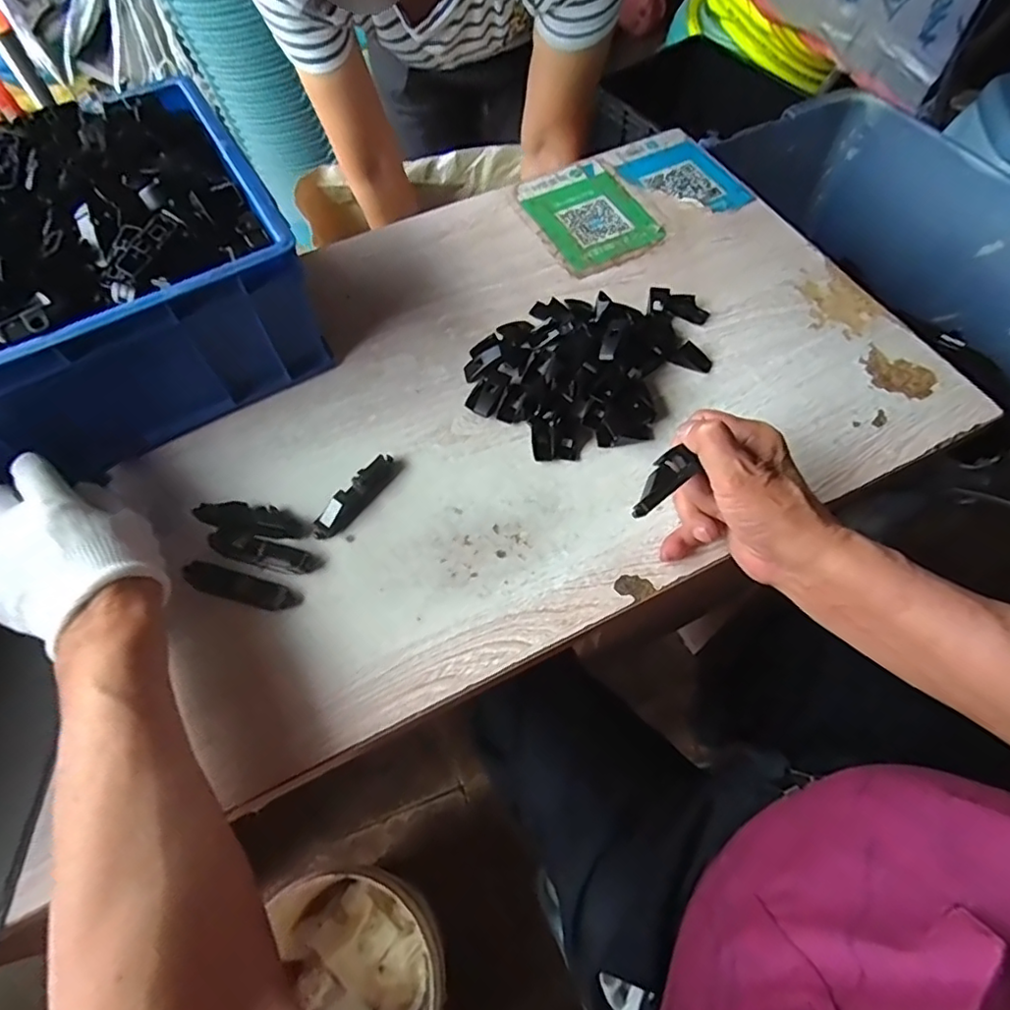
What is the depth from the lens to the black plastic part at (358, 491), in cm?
45.1
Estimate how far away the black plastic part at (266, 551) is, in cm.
43.3
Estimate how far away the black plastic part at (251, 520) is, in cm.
44.5
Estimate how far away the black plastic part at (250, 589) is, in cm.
42.0
